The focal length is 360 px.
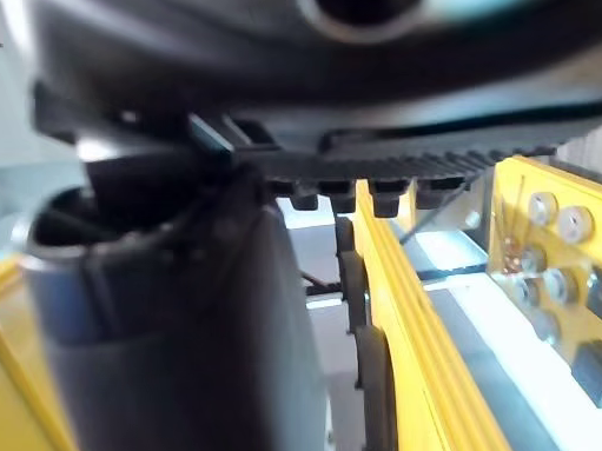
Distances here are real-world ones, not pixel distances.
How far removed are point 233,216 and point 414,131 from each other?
0.110 feet

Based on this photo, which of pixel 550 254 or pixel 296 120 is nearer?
pixel 296 120

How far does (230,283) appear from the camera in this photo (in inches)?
2.23

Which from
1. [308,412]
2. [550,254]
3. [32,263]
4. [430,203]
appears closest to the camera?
[32,263]

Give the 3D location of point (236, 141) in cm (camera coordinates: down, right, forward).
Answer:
(-1.4, -1.1, 6.4)

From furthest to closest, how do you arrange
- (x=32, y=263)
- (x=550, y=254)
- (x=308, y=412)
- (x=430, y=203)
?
(x=550, y=254) > (x=430, y=203) > (x=308, y=412) > (x=32, y=263)

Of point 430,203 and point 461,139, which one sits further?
point 430,203

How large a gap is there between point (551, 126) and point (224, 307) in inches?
2.43

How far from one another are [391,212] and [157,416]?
0.104 m

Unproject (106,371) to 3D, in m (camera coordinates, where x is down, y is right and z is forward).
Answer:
(0.020, -0.026, 0.051)

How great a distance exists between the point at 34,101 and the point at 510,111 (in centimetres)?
7.3

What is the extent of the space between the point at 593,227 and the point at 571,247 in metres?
0.074

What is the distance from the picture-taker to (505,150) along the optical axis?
0.212 ft

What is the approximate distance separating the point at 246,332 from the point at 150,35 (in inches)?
1.73

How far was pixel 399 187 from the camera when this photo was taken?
11.6 centimetres

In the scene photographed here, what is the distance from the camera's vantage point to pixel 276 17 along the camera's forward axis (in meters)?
0.046

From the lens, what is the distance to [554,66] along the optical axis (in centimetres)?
4.9

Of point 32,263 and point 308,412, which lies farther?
point 308,412

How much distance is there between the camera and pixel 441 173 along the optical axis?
7.7 centimetres

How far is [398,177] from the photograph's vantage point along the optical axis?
3.19 inches

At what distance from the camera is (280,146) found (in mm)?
66

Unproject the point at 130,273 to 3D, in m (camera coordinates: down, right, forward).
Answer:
(0.006, -0.022, 0.048)

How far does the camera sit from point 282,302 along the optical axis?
0.070 m
